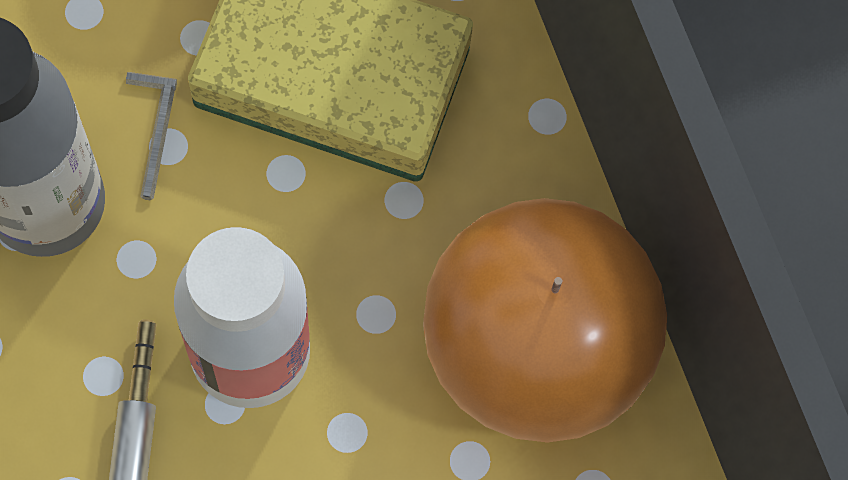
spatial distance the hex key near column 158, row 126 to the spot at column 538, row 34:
14.4 centimetres
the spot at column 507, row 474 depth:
70.3 centimetres
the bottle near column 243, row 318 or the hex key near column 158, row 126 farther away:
the hex key
